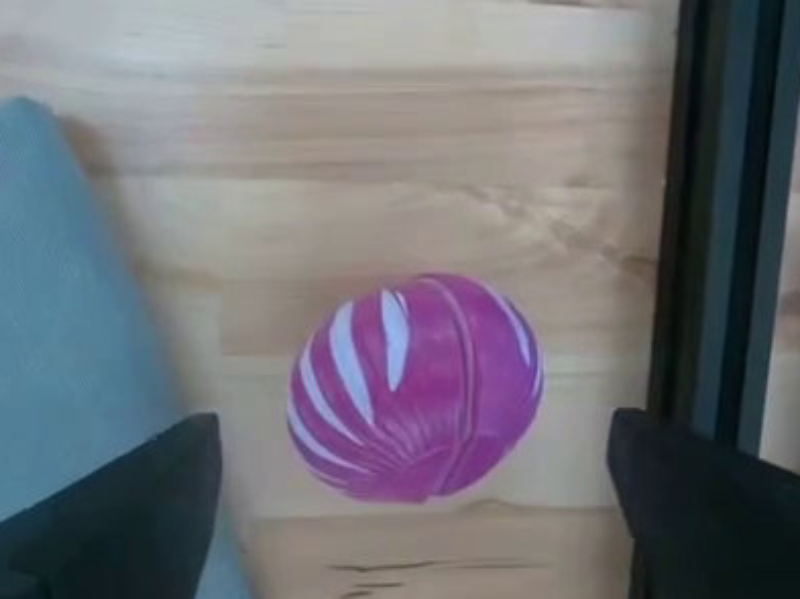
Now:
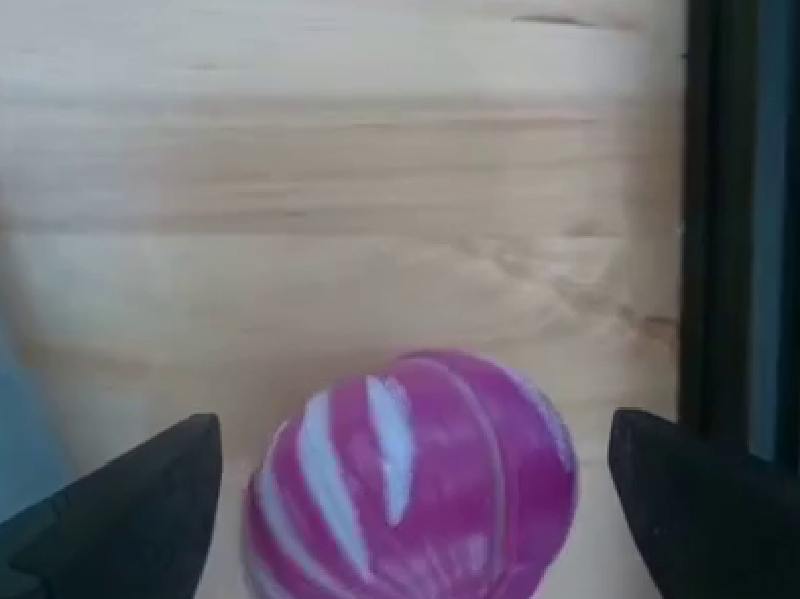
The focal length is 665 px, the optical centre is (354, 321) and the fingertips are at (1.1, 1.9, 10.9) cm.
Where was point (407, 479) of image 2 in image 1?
[404, 361]
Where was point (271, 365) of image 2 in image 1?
[314, 281]
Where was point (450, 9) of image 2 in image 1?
out of view
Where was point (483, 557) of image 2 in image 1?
[457, 419]
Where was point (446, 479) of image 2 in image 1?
[433, 363]
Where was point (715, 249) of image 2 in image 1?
[689, 201]
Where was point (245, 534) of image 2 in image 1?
[289, 400]
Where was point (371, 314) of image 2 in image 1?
[395, 245]
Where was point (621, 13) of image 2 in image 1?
out of view
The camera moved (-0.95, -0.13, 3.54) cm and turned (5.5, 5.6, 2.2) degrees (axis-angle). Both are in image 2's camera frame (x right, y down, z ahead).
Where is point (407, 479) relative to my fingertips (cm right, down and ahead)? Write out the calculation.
Match in image 1: (404, 361)
Lens distortion: small
Corrected for the turn = (404, 361) rotated by (-5.5, -5.6, -2.2) degrees = (342, 425)
Shift in x = 342 - 407 = -65 px
Pixels from centre = 342 - 354 = -12 px
Depth = (focal length * move right - pixels from centre * move ahead) / shift = (665 * (-0.95) - (-12) * 3.54) / (-65) = (-631.75 - (-42.48)) / (-65) = -589.27 / (-65) = 9.1 cm
Right of the camera = (x - centre x) * depth / focal length = (407 - 354) * 9.1 / 665 = 0.7 cm
Down from the camera = (y - centre y) * depth / focal length = (479 - 321) * 9.1 / 665 = 2.2 cm
Offset = (right, down, depth) - fingertips = (0.7, 2.2, 9.1) - (1.1, 1.9, 10.9) = (-0.4, 0.3, -1.8) cm
If I closed now, would that point be between the fingertips? yes
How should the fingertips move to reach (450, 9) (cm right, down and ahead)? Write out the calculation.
Match in image 1: out of view, so can't triangulate
Estimated depth: about 13.1 cm
Right of the camera = (x - centre x) * depth / focal length = (450 - 354) * 13.1 / 665 = 1.9 cm
Down from the camera = (y - centre y) * depth / focal length = (9 - 321) * 13.1 / 665 = -6.1 cm
Offset = (right, down, depth) - fingertips = (1.9, -6.1, 13.1) - (1.1, 1.9, 10.9) = (0.8, -8.0, 2.2) cm
If I closed now, would that point be between the fingertips? no
